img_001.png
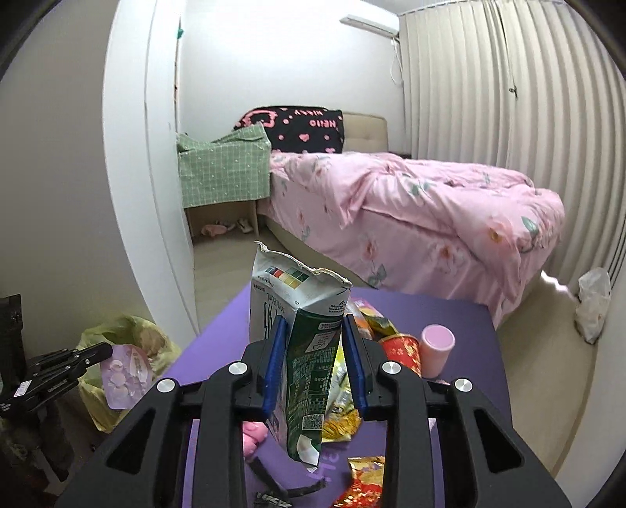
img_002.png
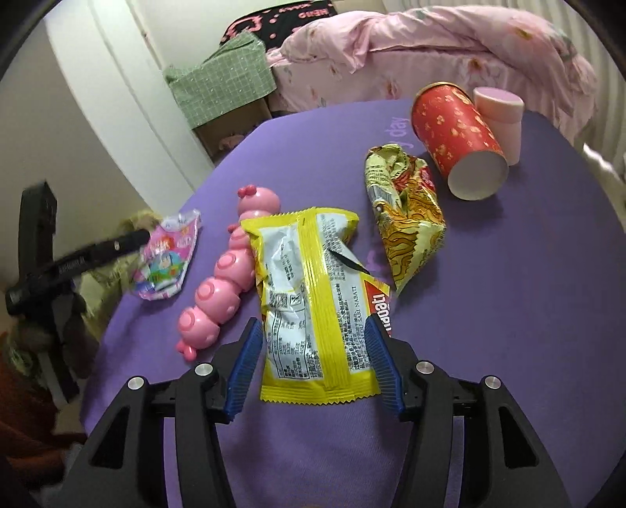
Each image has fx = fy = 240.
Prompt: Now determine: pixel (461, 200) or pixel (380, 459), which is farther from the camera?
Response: pixel (461, 200)

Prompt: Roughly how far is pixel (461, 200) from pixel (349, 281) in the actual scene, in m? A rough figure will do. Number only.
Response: 0.1

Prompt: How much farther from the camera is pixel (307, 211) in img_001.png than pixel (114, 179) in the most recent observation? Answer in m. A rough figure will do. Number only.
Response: 0.9

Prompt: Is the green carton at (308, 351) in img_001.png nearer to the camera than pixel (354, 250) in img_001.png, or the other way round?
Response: green carton at (308, 351) in img_001.png

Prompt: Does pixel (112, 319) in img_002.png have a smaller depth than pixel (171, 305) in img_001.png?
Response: yes

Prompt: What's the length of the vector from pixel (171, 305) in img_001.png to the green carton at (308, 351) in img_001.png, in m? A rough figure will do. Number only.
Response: 0.7

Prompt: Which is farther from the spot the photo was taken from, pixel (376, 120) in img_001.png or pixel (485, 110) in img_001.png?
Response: pixel (376, 120) in img_001.png

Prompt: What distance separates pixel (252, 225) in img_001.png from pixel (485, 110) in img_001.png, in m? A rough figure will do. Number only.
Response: 2.5

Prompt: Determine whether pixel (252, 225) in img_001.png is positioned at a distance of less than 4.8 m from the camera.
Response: yes

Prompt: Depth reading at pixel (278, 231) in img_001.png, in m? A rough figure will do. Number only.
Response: 1.8

